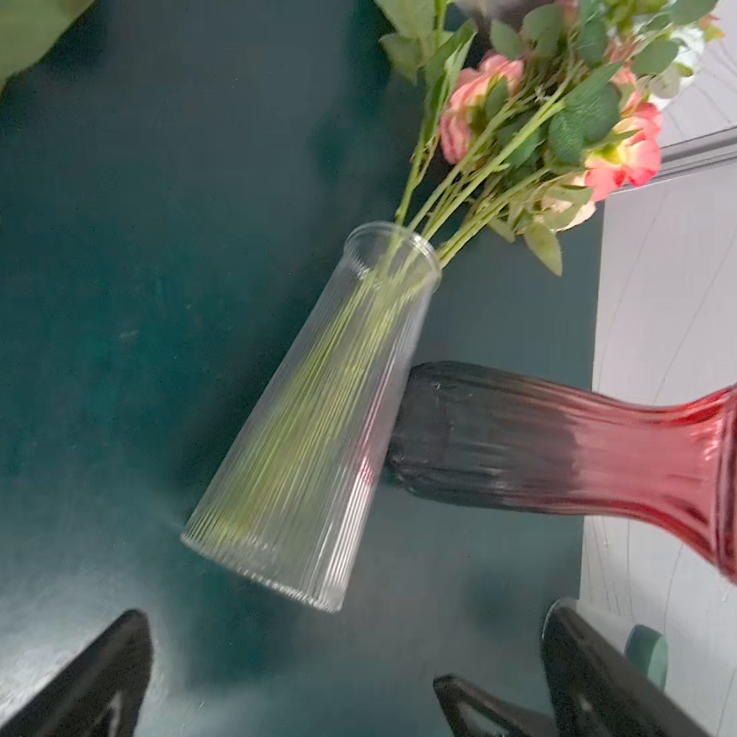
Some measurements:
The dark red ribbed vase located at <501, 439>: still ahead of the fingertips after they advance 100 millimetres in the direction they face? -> Yes.
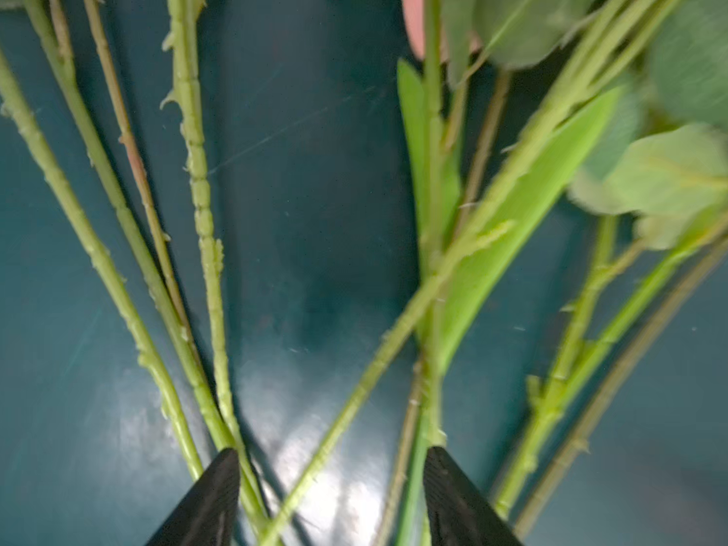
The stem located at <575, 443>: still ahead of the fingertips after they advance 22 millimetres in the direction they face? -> Yes.
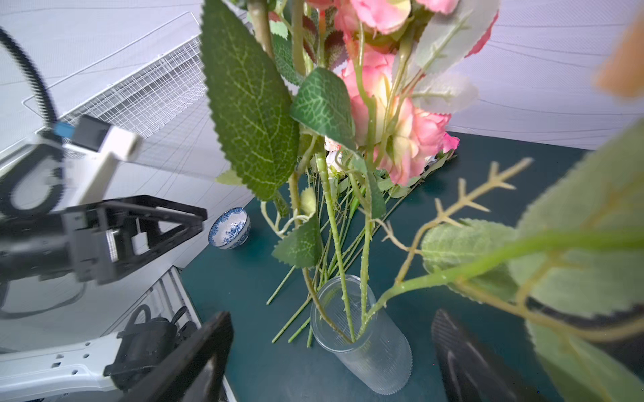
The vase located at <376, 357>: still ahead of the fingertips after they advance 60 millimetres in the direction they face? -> Yes.
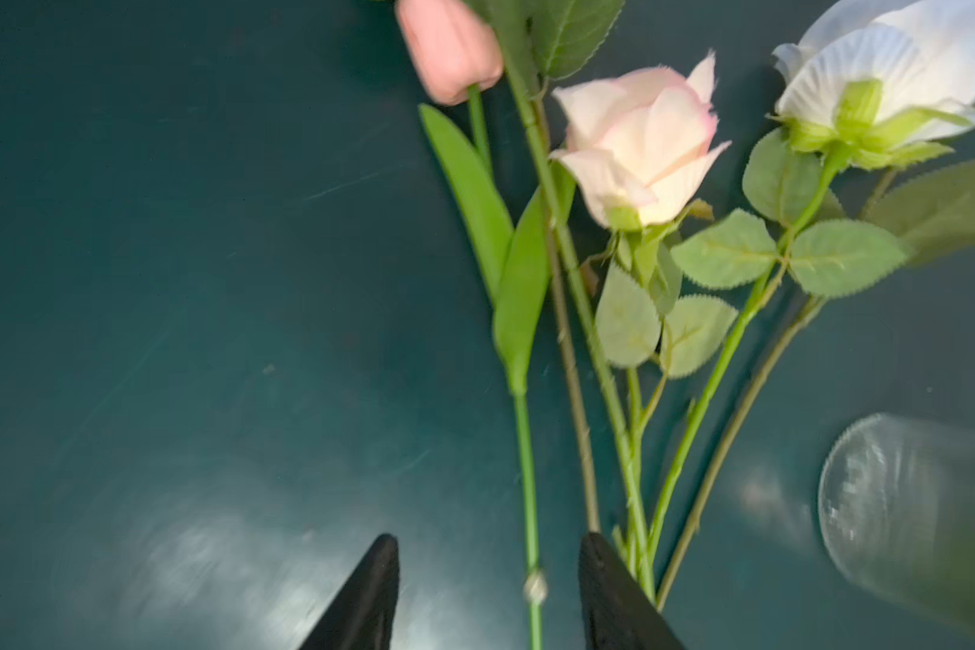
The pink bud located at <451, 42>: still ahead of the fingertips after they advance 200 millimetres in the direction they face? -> No.
